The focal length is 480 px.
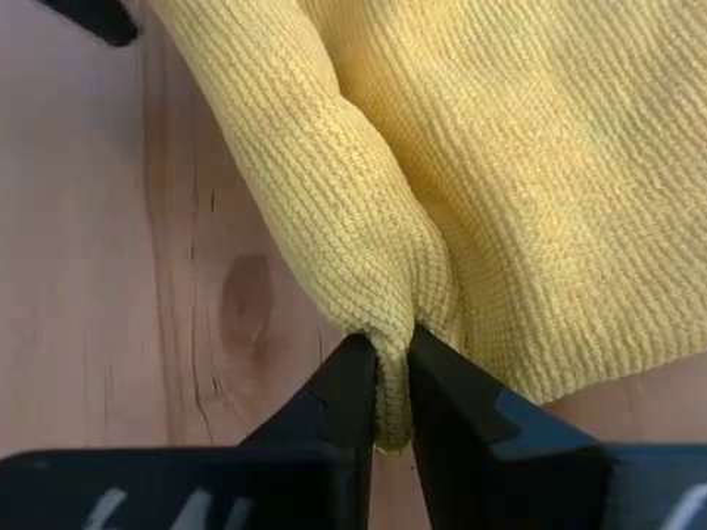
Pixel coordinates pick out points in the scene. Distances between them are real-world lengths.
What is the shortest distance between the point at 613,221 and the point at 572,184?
0.01 metres

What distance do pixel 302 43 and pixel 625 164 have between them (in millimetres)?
82

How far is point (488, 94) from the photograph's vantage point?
0.12 metres

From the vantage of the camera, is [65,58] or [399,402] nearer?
[399,402]

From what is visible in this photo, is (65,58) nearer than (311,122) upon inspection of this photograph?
No

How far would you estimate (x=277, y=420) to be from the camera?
64 mm

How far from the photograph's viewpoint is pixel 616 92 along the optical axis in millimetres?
115

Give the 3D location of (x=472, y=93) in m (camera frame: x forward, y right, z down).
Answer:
(0.117, 0.029, -0.042)

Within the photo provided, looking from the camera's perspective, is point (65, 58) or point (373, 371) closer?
point (373, 371)

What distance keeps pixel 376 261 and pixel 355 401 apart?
0.117ft

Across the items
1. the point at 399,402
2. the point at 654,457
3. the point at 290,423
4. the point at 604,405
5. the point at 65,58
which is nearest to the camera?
the point at 654,457

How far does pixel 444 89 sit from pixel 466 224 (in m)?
0.04

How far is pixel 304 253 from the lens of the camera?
0.331ft

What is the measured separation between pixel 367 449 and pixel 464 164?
0.07 meters

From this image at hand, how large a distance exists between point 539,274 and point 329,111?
0.191 ft

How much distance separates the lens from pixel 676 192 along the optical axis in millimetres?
109

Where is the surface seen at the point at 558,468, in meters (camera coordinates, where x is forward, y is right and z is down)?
(0.042, 0.018, 0.018)

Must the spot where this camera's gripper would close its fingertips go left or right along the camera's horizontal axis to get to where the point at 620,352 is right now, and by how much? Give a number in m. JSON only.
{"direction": "right", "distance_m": 0.048}

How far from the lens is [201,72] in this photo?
11.4cm

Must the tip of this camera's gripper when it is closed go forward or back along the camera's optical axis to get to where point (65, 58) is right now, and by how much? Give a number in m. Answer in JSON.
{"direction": "forward", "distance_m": 0.040}

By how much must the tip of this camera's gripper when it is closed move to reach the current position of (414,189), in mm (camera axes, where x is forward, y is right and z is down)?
(10, 6, -38)

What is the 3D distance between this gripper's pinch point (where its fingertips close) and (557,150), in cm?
6.1

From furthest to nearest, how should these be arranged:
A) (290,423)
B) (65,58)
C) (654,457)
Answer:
(65,58)
(290,423)
(654,457)

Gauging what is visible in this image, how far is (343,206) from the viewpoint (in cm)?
10.1

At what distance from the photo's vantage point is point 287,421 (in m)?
0.06

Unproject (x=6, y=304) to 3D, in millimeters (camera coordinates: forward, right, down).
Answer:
(139, -103, 12)

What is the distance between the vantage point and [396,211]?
0.335ft
